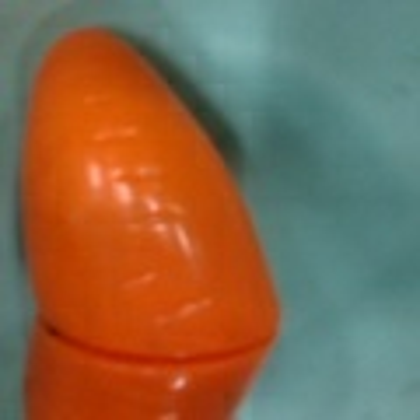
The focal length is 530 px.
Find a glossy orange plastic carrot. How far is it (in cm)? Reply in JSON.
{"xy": [155, 292], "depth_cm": 6.6}
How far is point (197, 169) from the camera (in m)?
0.070
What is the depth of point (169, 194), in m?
0.067
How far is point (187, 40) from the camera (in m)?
0.085
